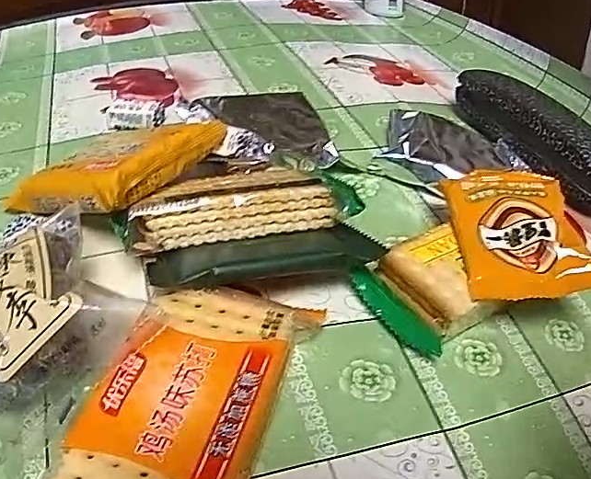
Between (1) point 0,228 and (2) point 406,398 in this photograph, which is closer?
(2) point 406,398

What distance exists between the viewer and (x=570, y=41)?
4.758 ft

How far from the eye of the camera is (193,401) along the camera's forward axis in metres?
0.170

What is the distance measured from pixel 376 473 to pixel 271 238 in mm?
109

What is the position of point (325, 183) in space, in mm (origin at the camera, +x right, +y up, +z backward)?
(14, 26, -259)

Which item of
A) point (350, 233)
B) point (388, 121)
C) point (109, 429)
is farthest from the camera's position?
point (388, 121)

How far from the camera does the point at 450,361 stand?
0.726 feet

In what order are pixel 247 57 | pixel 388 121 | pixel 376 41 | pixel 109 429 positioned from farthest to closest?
pixel 376 41
pixel 247 57
pixel 388 121
pixel 109 429

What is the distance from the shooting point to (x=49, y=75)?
1.425 feet

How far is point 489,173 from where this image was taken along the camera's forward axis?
0.281 metres

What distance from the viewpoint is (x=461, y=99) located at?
0.393m

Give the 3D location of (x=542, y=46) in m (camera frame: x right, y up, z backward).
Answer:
(0.700, 0.558, -1.421)

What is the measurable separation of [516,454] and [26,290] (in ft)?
0.614

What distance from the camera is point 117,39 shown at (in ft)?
1.634

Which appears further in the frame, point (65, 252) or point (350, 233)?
point (350, 233)

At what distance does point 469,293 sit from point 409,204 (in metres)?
0.090

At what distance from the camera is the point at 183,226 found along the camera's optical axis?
0.767 feet

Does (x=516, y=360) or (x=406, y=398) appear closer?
(x=406, y=398)

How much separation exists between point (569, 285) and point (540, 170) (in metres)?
0.140

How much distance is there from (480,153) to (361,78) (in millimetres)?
152

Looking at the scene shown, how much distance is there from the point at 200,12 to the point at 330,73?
20.6 cm

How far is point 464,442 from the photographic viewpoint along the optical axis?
191 millimetres

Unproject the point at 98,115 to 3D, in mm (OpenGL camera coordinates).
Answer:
(-131, 89, -370)
